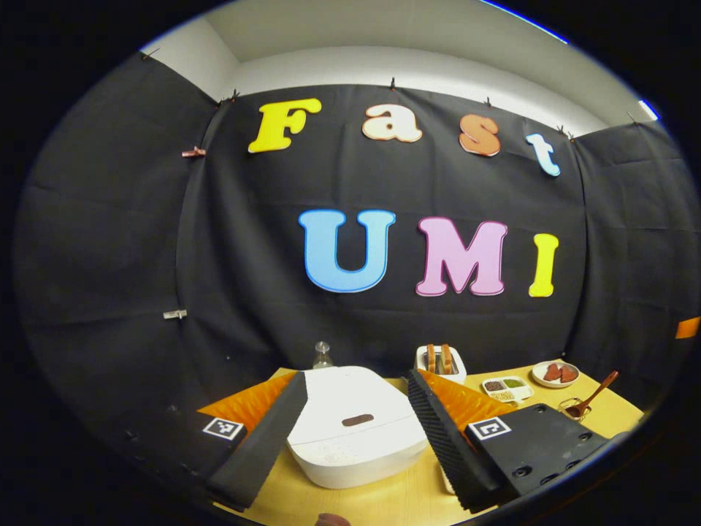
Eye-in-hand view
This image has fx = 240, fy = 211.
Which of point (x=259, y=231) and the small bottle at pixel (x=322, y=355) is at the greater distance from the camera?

Point (x=259, y=231) is the farther one.

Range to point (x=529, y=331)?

Approximately 68 centimetres.

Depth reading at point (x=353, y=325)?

Somewhere near 77 centimetres.

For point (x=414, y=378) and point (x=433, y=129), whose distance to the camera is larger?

Point (x=433, y=129) is further.

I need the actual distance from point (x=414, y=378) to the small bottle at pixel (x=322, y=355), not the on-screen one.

~56 centimetres

